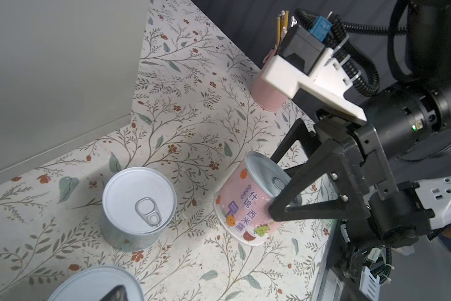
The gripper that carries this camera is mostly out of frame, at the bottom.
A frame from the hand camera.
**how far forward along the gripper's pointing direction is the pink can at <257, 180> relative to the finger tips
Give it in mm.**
about 117 mm

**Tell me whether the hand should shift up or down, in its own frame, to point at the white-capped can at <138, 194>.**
down

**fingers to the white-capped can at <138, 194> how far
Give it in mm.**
about 184 mm

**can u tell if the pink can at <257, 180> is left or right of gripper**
right

